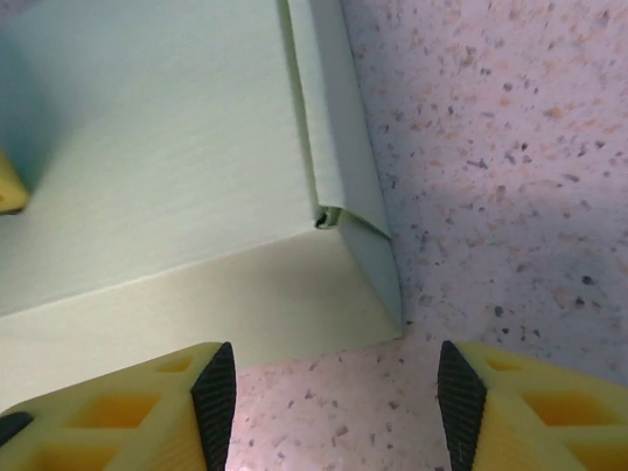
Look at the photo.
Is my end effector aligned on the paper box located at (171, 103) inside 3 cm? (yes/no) no
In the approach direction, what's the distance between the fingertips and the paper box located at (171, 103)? roughly 4.5 cm
